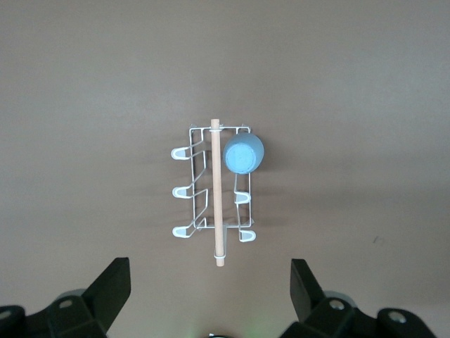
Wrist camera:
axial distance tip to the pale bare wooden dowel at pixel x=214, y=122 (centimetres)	28
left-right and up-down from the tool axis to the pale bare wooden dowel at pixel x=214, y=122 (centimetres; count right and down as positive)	-1, -12
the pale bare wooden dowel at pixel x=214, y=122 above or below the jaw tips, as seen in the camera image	above
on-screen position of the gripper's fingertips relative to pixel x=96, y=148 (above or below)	below
